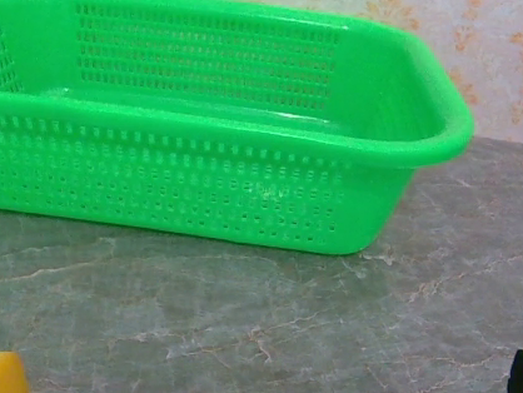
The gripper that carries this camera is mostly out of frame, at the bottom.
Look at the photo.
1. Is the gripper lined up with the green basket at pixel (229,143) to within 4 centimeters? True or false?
True.
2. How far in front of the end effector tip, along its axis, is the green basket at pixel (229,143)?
15.1 centimeters.
